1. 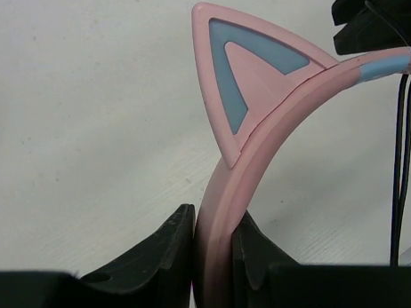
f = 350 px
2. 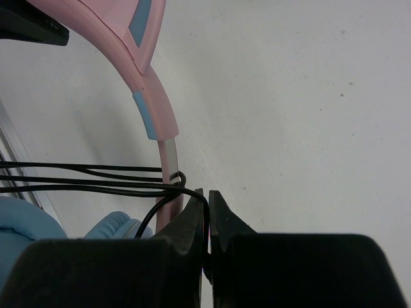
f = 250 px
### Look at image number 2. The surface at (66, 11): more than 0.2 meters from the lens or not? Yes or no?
no

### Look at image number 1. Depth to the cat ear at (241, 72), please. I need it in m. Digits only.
0.113

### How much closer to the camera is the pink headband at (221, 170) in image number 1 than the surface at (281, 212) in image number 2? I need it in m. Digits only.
0.296

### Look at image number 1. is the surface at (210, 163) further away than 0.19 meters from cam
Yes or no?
yes

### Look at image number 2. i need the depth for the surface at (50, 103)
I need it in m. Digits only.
0.358

